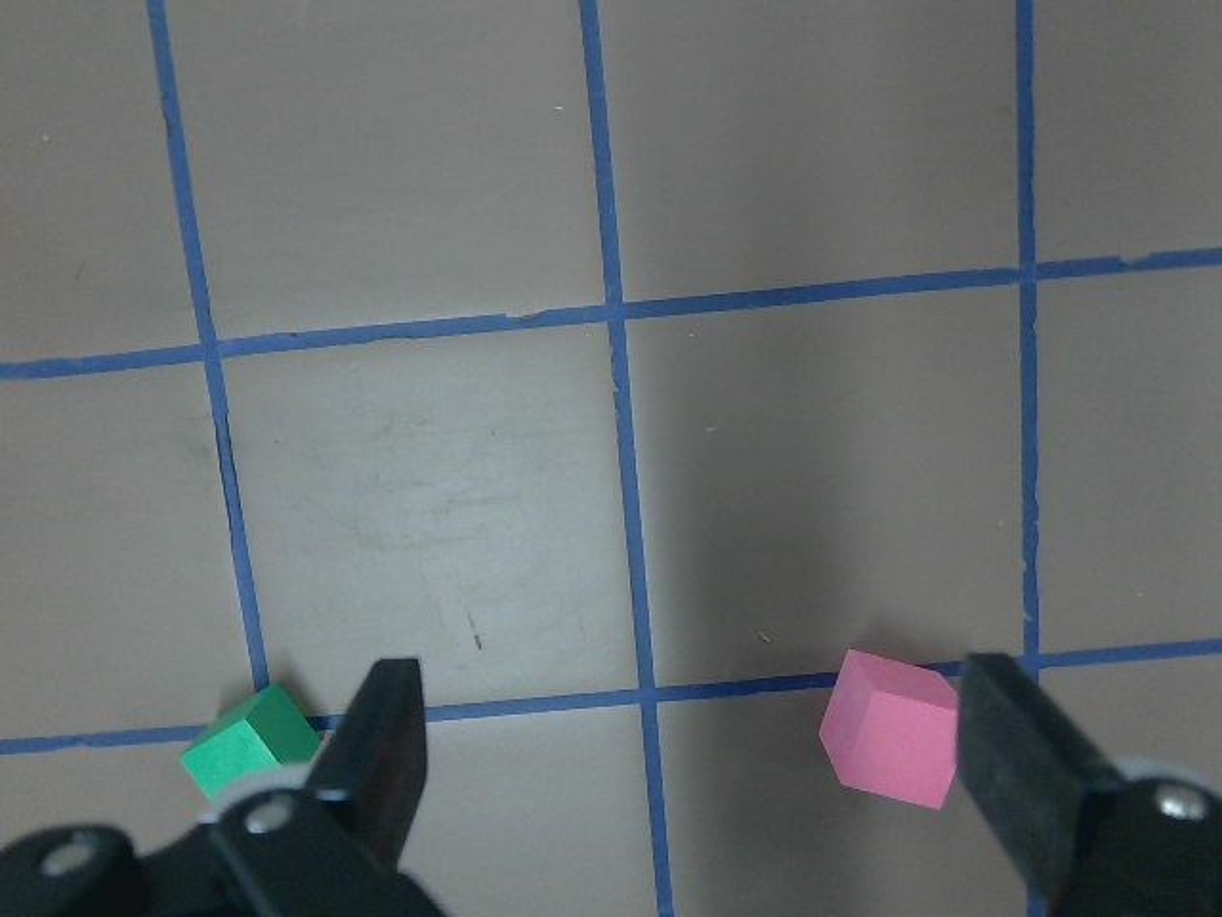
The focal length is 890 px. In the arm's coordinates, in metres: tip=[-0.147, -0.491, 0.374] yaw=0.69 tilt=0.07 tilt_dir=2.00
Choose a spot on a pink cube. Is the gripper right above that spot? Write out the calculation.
Pink cube: at (892, 711)
Where the gripper would land: (650, 431)
Error right in the image ≈ 0.129 m
Error up in the image ≈ -0.150 m
Image right, in the arm's axes = (cos(yaw), sin(yaw)) = (cos(0.69), sin(0.69)) = (0.771, 0.637)
Image up, in the arm's axes = (-sin(yaw), cos(yaw)) = (-0.637, 0.771)
Move = error right * image right + error up * image up = 0.129 * (0.771, 0.637) + (-0.150) * (-0.637, 0.771) = (0.195, -0.033) m
Goal = tip + move = (-0.147, -0.491) + (0.195, -0.033) = (0.048, -0.524) m
Length of the move = sqrt(0.195^2 + (-0.033)^2) = 0.198 m
Lined up (within 0.02 m)? 0.198 >= 0.02, so no
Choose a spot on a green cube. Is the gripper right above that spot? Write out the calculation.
Green cube: at (264, 734)
Where the gripper would land: (650, 431)
Error right in the image ≈ -0.228 m
Error up in the image ≈ -0.167 m
Image right, in the arm's axes = (cos(yaw), sin(yaw)) = (cos(0.69), sin(0.69)) = (0.771, 0.637)
Image up, in the arm's axes = (-sin(yaw), cos(yaw)) = (-0.637, 0.771)
Move = error right * image right + error up * image up = -0.228 * (0.771, 0.637) + (-0.167) * (-0.637, 0.771) = (-0.069, -0.274) m
Goal = tip + move = (-0.147, -0.491) + (-0.069, -0.274) = (-0.216, -0.765) m
Length of the move = sqrt((-0.069)^2 + (-0.274)^2) = 0.283 m
Lined up (within 0.02 m)? 0.283 >= 0.02, so no
